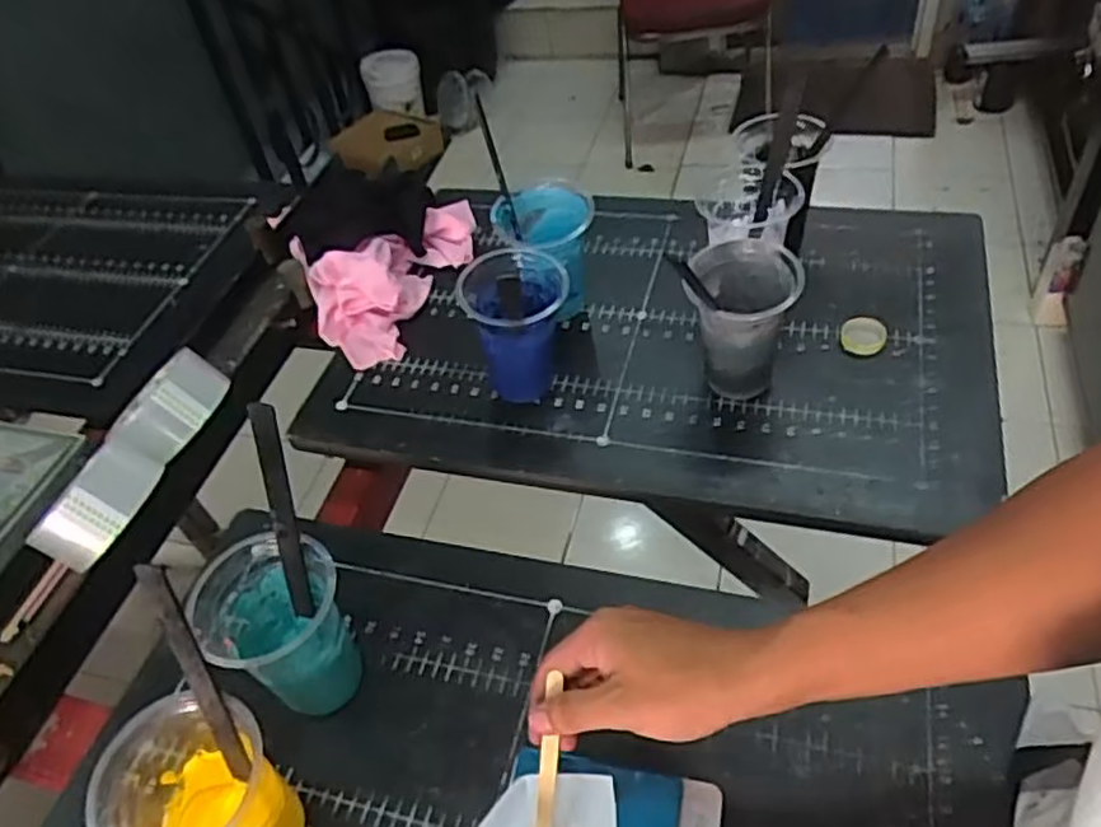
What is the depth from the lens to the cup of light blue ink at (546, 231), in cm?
75.3
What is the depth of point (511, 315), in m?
0.656
